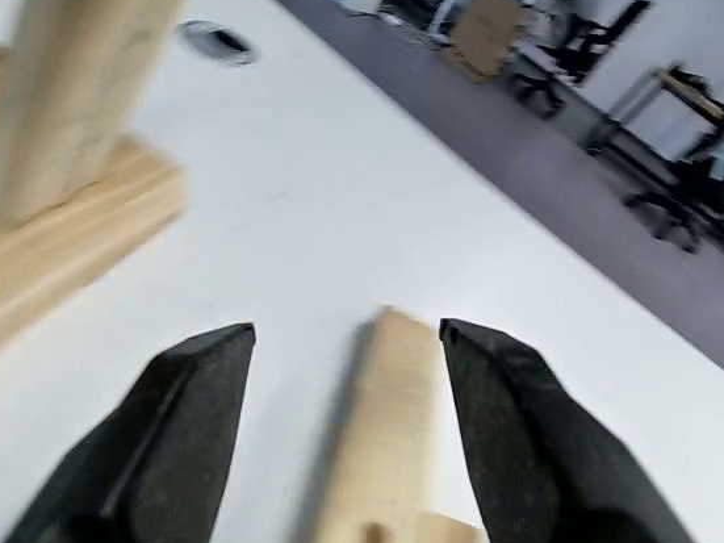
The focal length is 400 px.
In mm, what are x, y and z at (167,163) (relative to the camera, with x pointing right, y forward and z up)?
(-89, 185, 49)

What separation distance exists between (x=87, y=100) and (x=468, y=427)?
0.455 ft

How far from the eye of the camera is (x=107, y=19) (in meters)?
0.104

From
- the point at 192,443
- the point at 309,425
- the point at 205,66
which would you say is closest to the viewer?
the point at 192,443

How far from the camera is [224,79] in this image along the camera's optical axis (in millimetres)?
284

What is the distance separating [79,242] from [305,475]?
118 millimetres

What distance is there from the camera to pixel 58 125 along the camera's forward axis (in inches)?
4.67

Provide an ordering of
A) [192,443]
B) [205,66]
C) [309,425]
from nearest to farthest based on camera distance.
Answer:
[192,443] → [309,425] → [205,66]

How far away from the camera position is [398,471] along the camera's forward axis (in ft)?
0.442

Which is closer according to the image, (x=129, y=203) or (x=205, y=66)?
(x=129, y=203)

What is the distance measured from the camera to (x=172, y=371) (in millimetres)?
70

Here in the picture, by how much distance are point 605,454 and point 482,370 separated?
0.025 metres

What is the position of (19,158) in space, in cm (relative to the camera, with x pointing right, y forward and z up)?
(-10.4, 12.1, 3.4)

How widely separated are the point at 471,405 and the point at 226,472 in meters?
0.054

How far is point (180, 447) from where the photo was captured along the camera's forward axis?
0.063 m

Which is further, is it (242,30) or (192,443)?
(242,30)

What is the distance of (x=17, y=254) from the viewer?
0.133 metres

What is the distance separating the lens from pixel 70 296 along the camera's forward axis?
0.148 metres

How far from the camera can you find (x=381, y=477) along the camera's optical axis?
0.131 meters

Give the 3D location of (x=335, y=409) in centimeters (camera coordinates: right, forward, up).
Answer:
(-1.1, 16.2, -5.7)

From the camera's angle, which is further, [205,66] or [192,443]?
[205,66]

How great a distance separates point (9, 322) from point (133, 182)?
71 millimetres
